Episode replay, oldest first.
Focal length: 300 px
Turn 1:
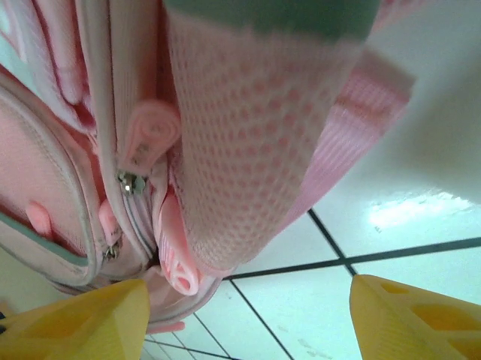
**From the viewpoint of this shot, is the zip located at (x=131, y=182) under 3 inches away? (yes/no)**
No.

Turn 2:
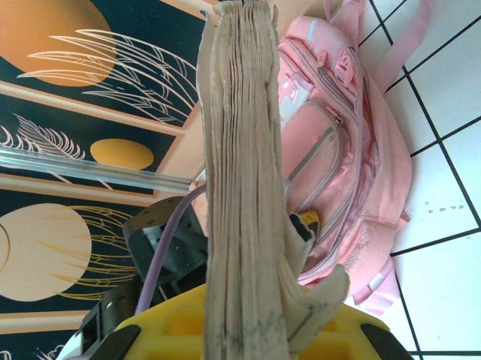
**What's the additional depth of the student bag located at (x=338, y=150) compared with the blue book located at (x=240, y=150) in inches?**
11.6

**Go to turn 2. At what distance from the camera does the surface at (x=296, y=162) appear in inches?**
17.2

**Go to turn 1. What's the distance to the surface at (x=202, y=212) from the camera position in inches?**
3.5

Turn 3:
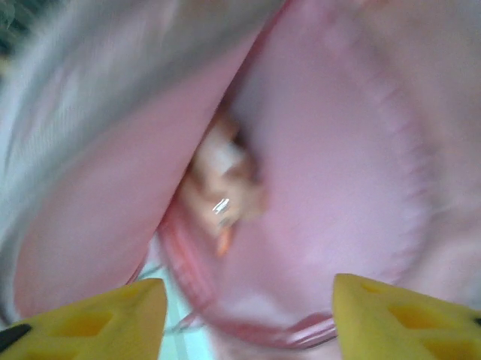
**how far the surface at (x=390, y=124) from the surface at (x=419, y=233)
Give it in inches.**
2.6

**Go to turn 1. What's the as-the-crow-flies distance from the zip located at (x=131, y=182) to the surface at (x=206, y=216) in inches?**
1.5

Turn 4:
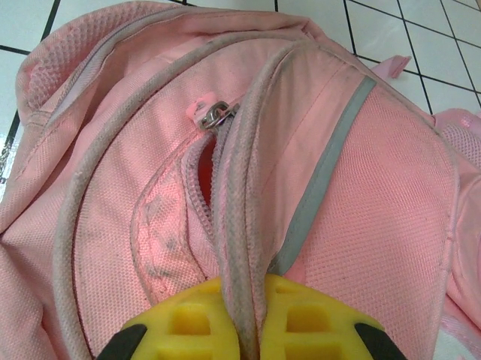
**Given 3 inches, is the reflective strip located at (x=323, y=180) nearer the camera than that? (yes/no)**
No.

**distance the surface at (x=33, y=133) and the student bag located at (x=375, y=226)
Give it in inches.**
6.7

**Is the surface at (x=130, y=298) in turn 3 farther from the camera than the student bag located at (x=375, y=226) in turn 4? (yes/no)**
No.

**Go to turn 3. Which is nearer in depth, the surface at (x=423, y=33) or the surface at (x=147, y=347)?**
surface at (x=147, y=347)

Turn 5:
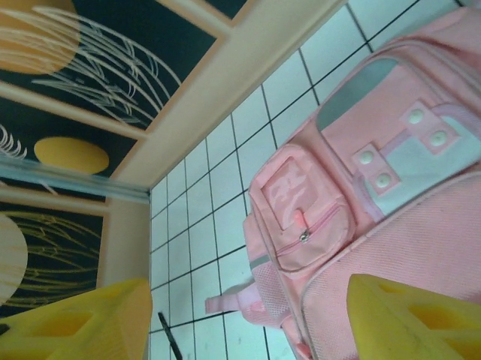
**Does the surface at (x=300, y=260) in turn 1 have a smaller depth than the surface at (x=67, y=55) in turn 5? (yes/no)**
Yes.

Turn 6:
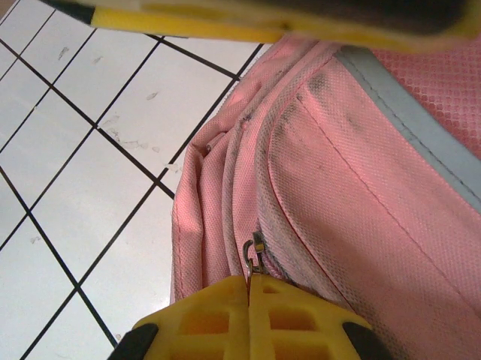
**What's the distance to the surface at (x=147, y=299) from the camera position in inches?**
7.8

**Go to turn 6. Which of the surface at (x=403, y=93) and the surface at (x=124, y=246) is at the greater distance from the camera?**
surface at (x=124, y=246)

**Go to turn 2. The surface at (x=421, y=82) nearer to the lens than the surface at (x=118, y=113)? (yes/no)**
Yes.

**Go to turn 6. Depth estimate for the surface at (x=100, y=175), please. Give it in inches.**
9.8

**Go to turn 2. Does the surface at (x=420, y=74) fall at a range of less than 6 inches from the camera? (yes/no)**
No.

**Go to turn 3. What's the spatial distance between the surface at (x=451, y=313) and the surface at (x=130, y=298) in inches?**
3.0

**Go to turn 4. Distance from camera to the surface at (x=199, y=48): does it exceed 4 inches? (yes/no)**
Yes.

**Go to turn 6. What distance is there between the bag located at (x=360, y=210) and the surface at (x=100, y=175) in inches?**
8.8

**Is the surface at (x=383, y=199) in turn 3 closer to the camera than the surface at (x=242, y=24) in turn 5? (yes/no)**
Yes.

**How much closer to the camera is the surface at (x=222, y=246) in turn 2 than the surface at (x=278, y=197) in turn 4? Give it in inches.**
2.2

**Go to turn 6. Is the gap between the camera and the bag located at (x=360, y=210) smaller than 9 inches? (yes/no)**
Yes.

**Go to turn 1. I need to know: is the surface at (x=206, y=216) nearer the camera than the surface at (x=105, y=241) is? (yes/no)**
Yes.

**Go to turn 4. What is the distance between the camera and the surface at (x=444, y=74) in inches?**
15.6

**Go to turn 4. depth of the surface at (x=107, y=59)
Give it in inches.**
6.0

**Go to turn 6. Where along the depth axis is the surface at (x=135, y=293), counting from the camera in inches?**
8.0

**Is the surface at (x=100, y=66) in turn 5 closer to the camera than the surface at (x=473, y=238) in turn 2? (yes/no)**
No.

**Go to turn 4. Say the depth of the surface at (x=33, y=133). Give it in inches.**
5.3

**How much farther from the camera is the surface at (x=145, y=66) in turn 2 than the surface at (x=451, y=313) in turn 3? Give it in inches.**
21.4

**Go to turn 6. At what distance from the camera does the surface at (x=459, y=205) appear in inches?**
3.1

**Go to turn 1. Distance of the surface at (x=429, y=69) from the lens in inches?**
3.3

